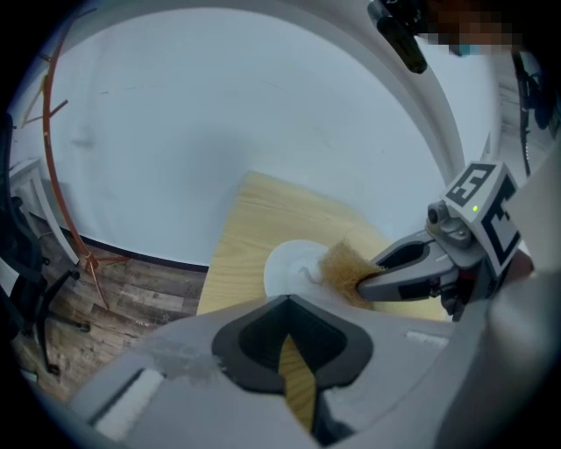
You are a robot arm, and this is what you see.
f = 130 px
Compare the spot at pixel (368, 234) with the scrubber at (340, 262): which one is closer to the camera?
The scrubber at (340, 262).
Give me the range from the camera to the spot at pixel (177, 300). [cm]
Around 59.0 centimetres.
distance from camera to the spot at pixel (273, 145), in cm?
Around 42.4 centimetres.
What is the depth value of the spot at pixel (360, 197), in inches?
Around 25.0 inches.
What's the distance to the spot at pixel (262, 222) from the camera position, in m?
Around 0.228 metres.
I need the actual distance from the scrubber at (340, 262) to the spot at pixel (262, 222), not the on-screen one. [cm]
Around 14.1 centimetres.
